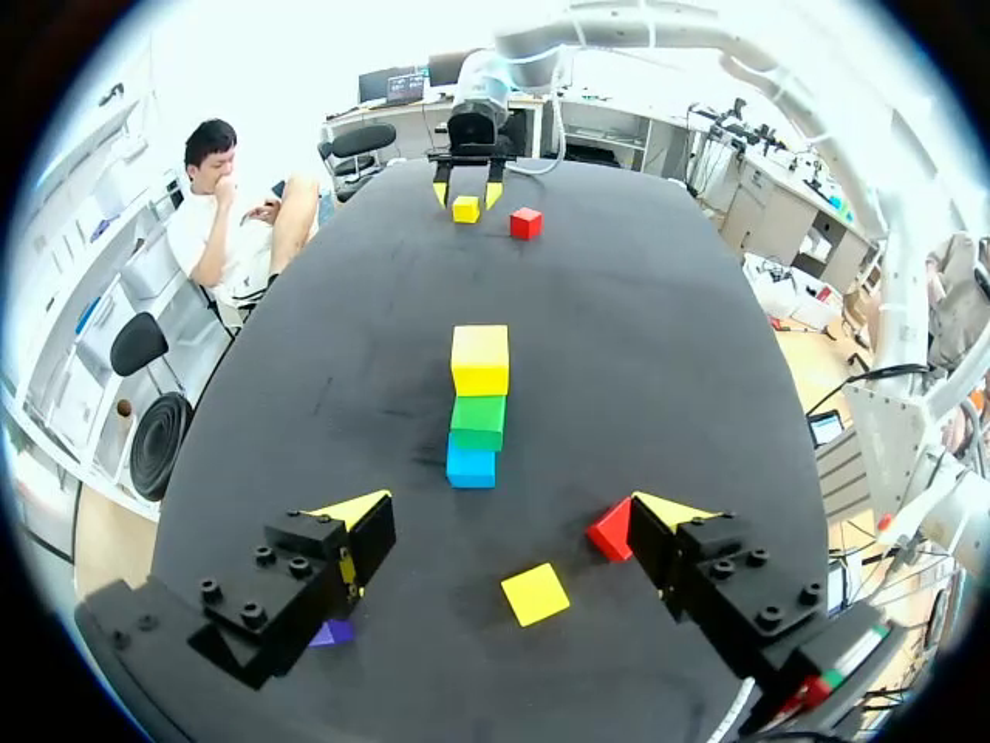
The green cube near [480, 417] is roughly 3 cm across.
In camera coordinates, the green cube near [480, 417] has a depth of 19 cm.
